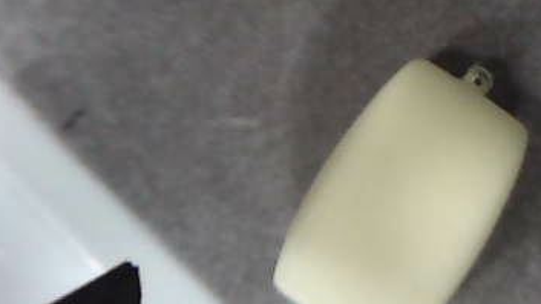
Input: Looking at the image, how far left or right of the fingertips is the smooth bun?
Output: Right: 0.6 centimeters.
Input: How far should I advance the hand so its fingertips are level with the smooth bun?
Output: 2.4 centimeters.
